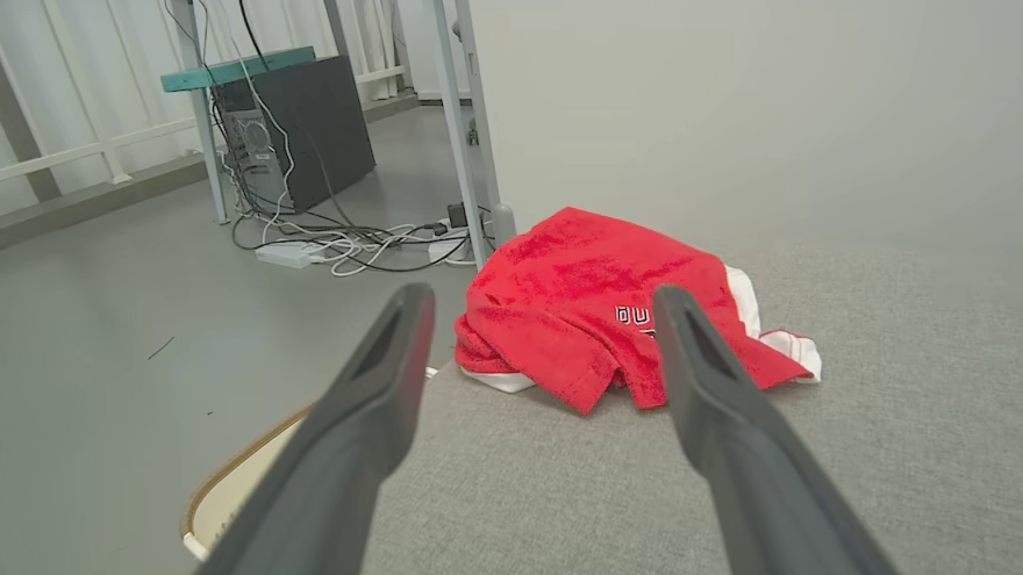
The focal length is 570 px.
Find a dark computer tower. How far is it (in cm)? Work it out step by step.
Pixel: (306, 91)
Opposite edges: (279, 68), (312, 207)
Apparent size = √((312 - 279)² + (207 - 68)²) = 143 px
True size ≈ 43.2 cm
Distance = focal length · true size / apparent size = 570 · 43.2 / 143 = 172.2 cm
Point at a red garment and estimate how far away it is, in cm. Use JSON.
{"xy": [553, 323], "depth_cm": 35.1}
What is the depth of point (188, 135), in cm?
245.8
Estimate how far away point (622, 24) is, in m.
0.776
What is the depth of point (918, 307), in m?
0.365
